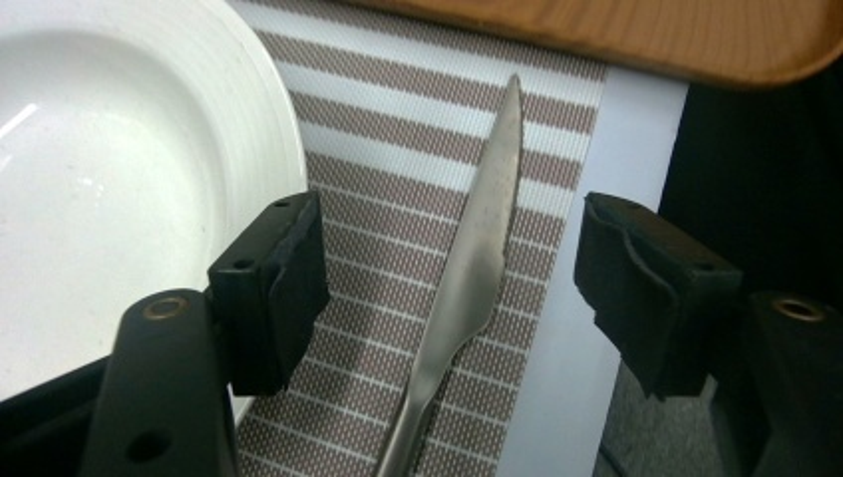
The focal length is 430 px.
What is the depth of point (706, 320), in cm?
7.3
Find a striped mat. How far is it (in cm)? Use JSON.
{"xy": [418, 140], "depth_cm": 17.0}
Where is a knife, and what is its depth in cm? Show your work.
Pixel: (468, 269)
Opposite edges: (442, 275), (497, 293)
Apparent span = sqrt((497 - 442)^2 + (293 - 275)^2) = 58 px
Physical span: about 2.1 cm
Depth = focal length * physical span / apparent span = 430 * 2.1 / 58 = 15.6 cm
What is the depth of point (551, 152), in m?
0.164
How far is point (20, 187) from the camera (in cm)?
17.5
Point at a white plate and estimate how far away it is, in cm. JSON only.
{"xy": [108, 167], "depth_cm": 17.2}
